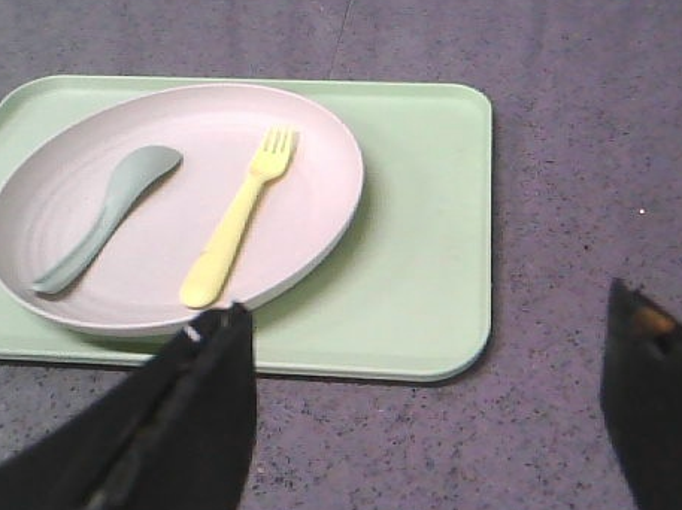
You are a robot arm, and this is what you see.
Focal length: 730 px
### To keep clear of the pale-yellow fork @ (241, 216), should the operator jog the gripper to the left or right, as seen in the camera image?
right

### If you had to nudge the teal-green spoon @ (105, 213) out of the gripper's reach, which direction, right or left, in the camera frame would you nudge it?
left

### Which should a helper touch first if told to work through the objects from left to right in this photo, the teal-green spoon @ (105, 213) or the pale-yellow fork @ (241, 216)?
the teal-green spoon

